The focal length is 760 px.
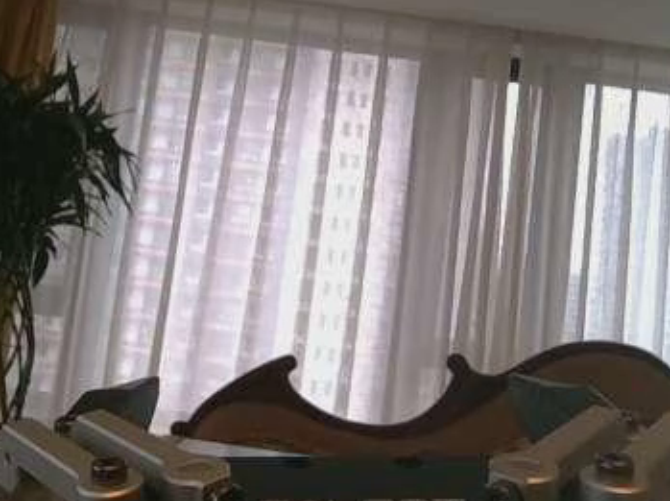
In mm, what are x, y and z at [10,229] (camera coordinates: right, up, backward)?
(-1013, 67, -2309)

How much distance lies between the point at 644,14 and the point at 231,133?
5.356 feet

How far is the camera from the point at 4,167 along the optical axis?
2.250m

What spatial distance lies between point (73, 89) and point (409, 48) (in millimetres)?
1459

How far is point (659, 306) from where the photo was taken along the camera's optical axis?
3.192 meters

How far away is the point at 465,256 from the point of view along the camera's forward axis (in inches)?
124.20

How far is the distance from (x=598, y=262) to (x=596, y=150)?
472 millimetres

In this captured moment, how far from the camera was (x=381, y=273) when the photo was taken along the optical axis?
10.257 feet

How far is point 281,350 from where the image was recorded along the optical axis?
306.3cm

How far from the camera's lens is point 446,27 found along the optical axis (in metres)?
3.215

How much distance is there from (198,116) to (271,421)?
1363mm

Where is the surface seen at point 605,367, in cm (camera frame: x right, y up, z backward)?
(87.4, -37.6, -250.8)

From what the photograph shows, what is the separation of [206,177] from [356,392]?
3.513 ft

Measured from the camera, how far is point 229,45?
3.158 meters

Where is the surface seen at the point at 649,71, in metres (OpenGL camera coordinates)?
(1.349, 0.770, -3.271)

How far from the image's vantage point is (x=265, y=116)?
314.3 centimetres

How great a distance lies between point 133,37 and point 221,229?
0.912 meters

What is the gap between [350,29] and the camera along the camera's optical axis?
318.7 cm
